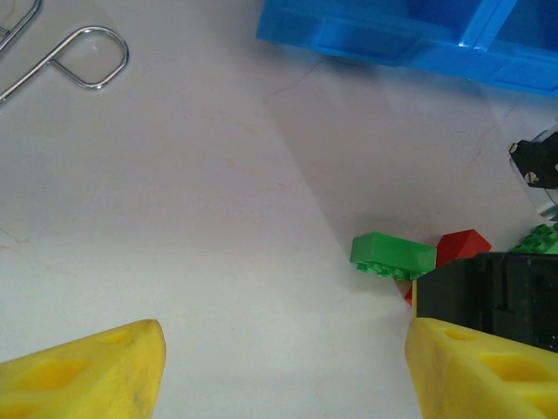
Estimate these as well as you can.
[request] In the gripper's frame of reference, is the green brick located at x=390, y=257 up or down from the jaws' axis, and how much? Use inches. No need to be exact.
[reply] Down: 2 inches.
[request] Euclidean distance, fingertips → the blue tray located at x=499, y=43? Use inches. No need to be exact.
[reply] Approximately 11 inches.
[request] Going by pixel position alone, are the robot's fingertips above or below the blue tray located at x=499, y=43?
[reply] Below.
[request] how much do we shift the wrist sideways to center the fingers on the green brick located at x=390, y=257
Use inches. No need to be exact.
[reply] Right: 3 inches.
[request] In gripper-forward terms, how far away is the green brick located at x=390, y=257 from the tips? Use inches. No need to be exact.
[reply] Approximately 5 inches.
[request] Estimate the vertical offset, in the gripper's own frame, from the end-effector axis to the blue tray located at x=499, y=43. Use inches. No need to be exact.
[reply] Up: 3 inches.
